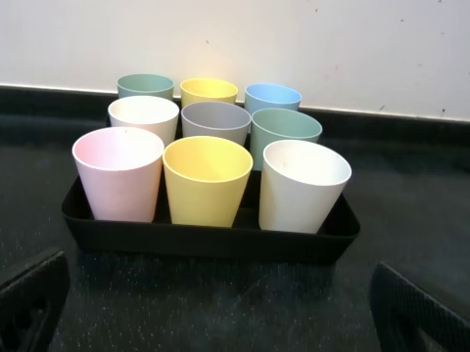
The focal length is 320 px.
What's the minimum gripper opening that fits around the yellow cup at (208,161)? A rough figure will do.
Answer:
about 7 centimetres
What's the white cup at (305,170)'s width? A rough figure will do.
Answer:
about 6 centimetres
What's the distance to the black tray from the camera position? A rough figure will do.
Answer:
about 27 centimetres
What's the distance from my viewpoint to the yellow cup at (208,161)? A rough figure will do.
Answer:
about 30 centimetres
